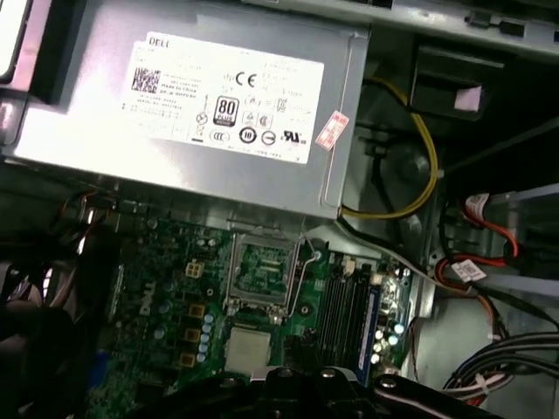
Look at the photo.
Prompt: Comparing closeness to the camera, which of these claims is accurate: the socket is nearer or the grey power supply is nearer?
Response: the grey power supply is nearer

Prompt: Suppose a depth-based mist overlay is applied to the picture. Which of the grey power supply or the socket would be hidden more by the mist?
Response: the socket

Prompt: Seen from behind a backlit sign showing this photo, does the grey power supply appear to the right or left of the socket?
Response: right

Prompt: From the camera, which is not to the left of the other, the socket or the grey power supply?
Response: the socket

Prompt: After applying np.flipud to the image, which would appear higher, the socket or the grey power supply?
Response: the socket

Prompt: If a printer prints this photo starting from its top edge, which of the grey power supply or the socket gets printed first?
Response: the grey power supply

